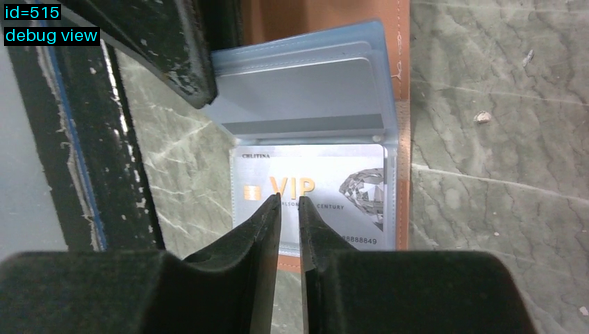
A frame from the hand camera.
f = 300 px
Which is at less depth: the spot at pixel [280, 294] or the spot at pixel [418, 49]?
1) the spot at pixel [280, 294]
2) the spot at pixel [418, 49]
2
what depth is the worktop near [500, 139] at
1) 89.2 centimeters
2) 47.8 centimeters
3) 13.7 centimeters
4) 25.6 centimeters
3
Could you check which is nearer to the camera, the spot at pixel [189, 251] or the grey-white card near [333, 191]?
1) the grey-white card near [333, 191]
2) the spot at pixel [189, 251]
1
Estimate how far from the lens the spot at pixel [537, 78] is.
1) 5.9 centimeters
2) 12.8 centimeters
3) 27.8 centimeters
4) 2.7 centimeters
2
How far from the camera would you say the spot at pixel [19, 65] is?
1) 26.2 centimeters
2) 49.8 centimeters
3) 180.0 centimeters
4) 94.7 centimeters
1
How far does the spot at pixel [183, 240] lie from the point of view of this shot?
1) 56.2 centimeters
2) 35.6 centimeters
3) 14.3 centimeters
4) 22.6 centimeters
4
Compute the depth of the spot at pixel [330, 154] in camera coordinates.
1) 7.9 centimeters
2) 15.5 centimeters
2
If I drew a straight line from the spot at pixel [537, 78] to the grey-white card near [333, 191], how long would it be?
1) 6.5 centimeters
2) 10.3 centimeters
2
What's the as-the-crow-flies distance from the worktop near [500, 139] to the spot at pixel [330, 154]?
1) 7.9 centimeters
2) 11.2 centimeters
1
